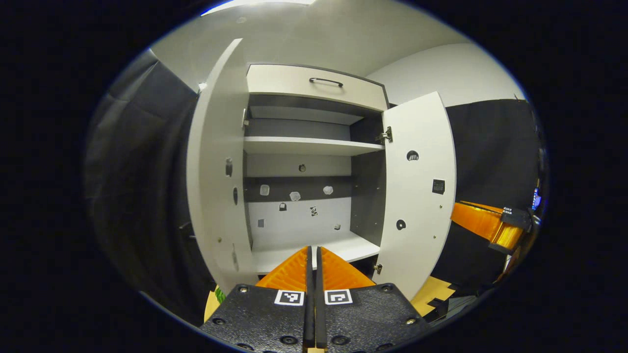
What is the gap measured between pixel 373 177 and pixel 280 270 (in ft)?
1.76

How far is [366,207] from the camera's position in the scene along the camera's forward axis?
23.47 inches

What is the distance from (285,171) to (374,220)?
419 millimetres

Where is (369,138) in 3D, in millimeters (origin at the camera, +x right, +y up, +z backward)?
(221, 183, -572)

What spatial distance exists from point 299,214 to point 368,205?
295mm

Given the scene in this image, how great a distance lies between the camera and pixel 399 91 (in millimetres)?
1528

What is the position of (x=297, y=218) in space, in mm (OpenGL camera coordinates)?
(-70, -196, -661)

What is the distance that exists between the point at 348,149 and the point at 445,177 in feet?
1.11

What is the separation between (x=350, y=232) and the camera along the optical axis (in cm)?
71.1

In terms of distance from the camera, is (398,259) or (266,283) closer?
(266,283)

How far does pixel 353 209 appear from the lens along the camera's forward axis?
697 millimetres

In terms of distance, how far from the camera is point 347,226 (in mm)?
724

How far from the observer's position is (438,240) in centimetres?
26.6

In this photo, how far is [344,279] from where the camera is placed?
81 mm

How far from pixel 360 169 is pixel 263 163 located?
15.90 inches

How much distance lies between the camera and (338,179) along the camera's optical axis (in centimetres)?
70.8

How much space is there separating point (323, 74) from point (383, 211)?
1.850 ft

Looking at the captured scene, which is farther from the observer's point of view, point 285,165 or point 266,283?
point 285,165

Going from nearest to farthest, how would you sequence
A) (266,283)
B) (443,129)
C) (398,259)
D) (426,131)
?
(266,283), (443,129), (426,131), (398,259)

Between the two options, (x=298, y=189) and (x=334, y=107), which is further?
(x=298, y=189)

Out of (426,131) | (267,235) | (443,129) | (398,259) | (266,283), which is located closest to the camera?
(266,283)

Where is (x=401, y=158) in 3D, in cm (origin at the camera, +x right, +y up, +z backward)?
(26.2, 6.8, -41.2)

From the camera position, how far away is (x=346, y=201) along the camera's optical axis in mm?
719
